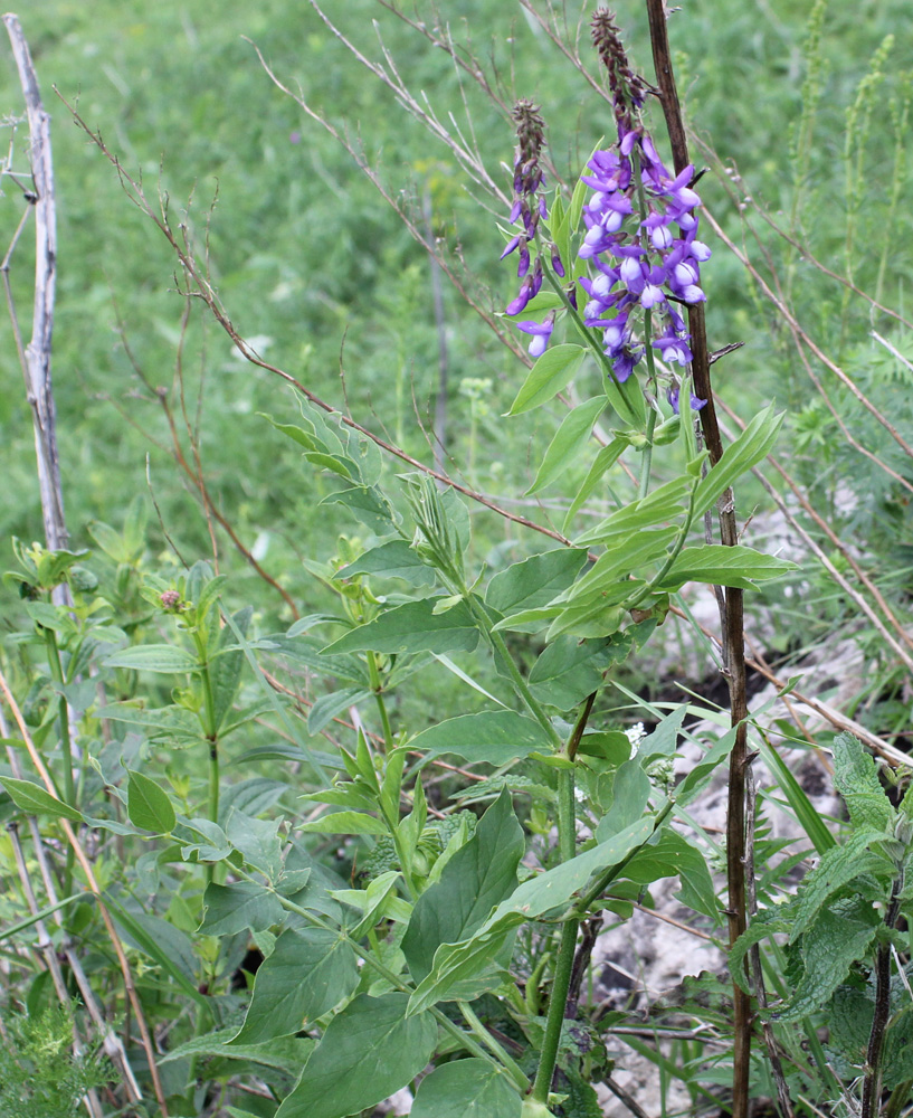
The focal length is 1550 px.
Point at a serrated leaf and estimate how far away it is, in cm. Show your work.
Location: (412, 631)
Edges: (324, 648), (475, 624)
Span in pixels = √((475 - 324)² + (648 - 624)²) = 153 px
Actual span ≈ 5.8 cm
Distance from the camera = focal length × actual span / span in pixels = 1550 × 5.8 / 153 = 58.8 cm
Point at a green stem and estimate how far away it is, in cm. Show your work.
Location: (65, 742)
Edges: (49, 628), (72, 890)
Span in pixels = √((72 - 49)² + (890 - 628)²) = 263 px
Actual span ≈ 12.8 cm
Distance from the camera = focal length × actual span / span in pixels = 1550 × 12.8 / 263 = 75.4 cm
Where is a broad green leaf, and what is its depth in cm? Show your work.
Location: (521, 912)
Edges: (409, 1000), (650, 818)
Span in pixels = √((650 - 409)² + (1000 - 818)²) = 302 px
Actual span ≈ 10.0 cm
Distance from the camera = focal length × actual span / span in pixels = 1550 × 10.0 / 302 = 51.3 cm
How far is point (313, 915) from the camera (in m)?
0.609
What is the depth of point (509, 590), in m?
0.603
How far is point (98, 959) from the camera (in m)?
0.781
